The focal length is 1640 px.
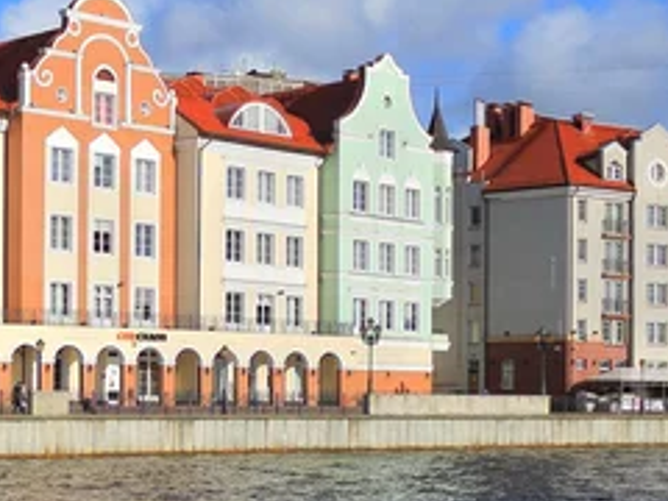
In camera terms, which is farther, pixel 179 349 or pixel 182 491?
pixel 179 349

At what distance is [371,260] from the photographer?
79.8 meters

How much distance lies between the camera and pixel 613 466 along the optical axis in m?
56.8

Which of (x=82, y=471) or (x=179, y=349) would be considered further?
(x=179, y=349)

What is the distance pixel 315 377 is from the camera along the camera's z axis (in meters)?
77.4

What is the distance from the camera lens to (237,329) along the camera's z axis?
238ft

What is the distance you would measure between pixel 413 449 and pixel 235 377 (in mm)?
14714

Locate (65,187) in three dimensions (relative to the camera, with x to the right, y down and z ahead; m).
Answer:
(-11.23, -2.61, 68.51)

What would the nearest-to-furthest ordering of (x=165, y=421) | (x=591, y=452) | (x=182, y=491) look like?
(x=182, y=491), (x=165, y=421), (x=591, y=452)

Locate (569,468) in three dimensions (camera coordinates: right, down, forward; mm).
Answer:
(7810, 7256, 54212)

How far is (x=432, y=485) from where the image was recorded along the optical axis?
45.4m

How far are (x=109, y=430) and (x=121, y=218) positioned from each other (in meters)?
18.8

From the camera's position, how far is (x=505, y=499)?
40793 millimetres

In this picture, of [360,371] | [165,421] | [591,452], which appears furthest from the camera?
[360,371]

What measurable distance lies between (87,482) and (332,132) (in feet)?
126

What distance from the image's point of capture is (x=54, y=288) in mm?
67734

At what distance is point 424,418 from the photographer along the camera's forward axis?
61.8 meters

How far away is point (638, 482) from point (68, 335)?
27263 millimetres

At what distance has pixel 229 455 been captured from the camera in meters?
56.3

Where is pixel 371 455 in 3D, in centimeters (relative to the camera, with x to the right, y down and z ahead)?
(135, 736, 5860)

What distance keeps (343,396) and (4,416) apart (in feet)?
87.2

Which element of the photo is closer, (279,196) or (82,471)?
(82,471)

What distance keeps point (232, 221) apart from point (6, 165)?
11.0 meters
